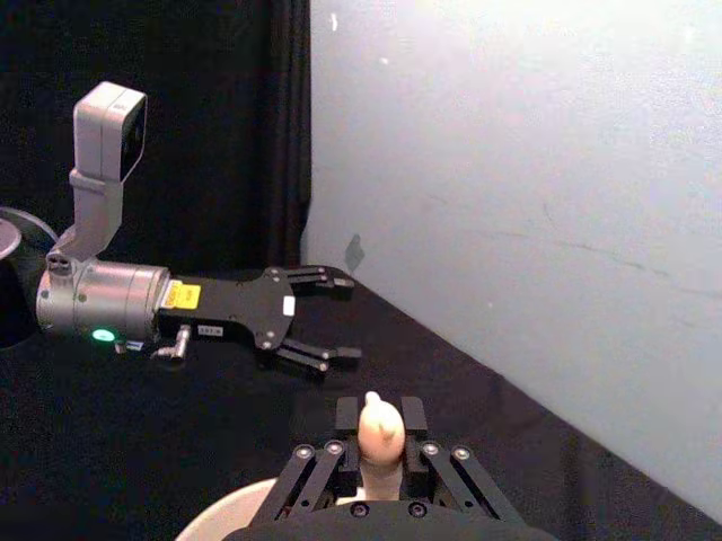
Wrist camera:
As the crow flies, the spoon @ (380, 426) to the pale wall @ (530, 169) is 414 mm.
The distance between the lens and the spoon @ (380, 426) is 141 mm.
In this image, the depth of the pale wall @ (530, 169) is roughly 479 mm.
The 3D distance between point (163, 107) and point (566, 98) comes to 720 mm.
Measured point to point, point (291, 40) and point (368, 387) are 731 mm apart.
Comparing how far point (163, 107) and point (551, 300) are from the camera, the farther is point (163, 107).
